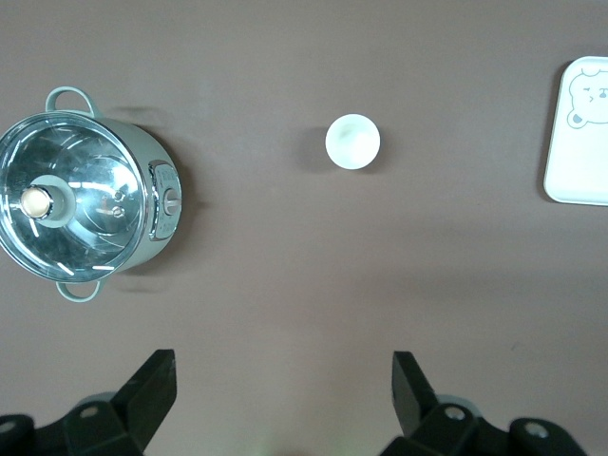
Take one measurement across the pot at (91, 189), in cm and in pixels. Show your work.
True size ≈ 26.4 cm
Edges: (15, 260), (144, 131)
Size in pixels = √((144 − 15)² + (260 − 131)²) = 182 px
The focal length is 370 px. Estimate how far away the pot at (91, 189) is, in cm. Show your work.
Distance = focal length × true size ÷ size in pixels = 370 × 26.4 ÷ 182 = 53.7 cm
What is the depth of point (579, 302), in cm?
61.7
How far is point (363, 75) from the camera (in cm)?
58.8
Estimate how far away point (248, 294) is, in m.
0.657
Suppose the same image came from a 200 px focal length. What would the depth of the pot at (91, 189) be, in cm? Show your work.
Distance = focal length × true size ÷ size in pixels = 200 × 26.4 ÷ 182 = 29.0 cm
